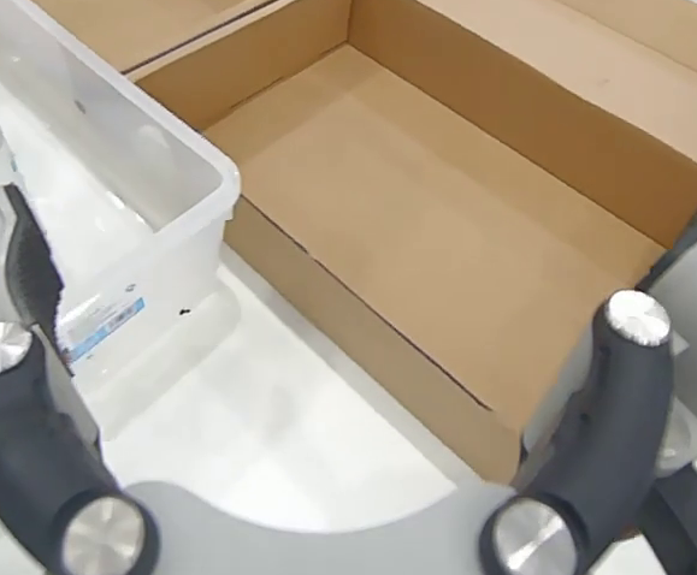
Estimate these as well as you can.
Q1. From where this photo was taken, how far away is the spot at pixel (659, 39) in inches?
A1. Approximately 19.0 in.

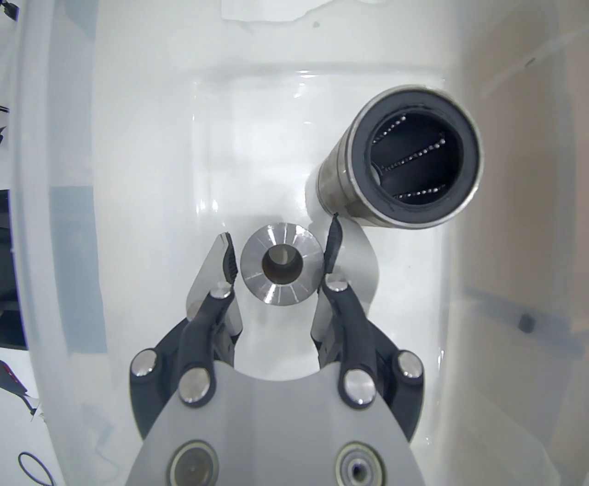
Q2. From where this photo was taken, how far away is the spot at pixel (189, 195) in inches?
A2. Approximately 5.7 in.

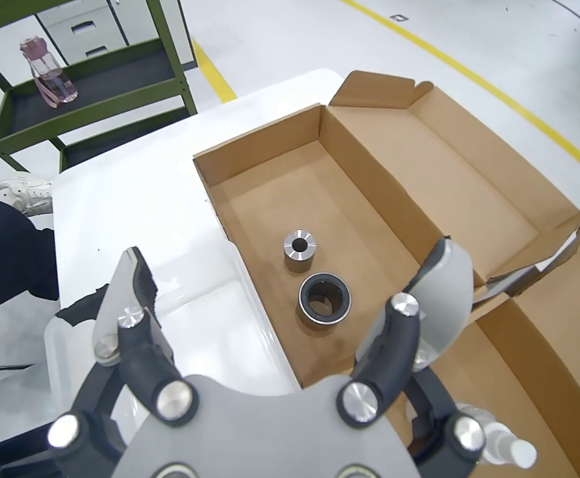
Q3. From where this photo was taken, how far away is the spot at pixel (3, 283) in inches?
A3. Approximately 15.0 in.

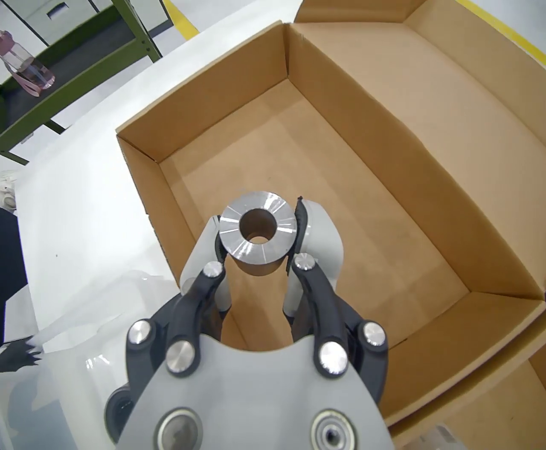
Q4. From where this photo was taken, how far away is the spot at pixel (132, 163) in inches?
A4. Approximately 7.9 in.

